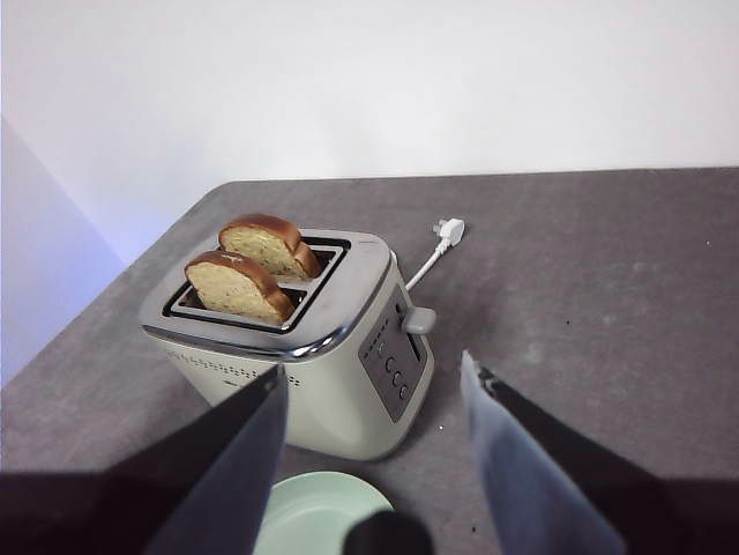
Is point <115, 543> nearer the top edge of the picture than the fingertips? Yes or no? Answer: No.
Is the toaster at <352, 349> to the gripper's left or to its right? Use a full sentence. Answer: For alignment with the toaster at <352, 349>, the direction of travel is left.
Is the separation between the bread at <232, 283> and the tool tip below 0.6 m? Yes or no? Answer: Yes.
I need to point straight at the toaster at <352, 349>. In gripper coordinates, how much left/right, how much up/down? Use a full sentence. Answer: In the gripper frame, pointing the fingers straight at the toaster at <352, 349> calls for a shift of 0.021 m to the left and 0.134 m down.
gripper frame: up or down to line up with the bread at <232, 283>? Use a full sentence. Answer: In the end effector's frame, the vertical direction toward the bread at <232, 283> is down.
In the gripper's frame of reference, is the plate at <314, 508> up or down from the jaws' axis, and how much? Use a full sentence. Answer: The gripper's vertical error to the plate at <314, 508>, expressed in its own frame, is 0.310 m down.
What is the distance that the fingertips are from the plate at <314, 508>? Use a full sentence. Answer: The plate at <314, 508> lies roughly 0.419 m from the fingertips.
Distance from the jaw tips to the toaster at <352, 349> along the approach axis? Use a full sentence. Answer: In the pointing direction, the distance still to close between the jaws and the toaster at <352, 349> is 0.263 m.
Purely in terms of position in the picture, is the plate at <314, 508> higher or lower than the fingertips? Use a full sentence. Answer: The plate at <314, 508> is lower in the picture.
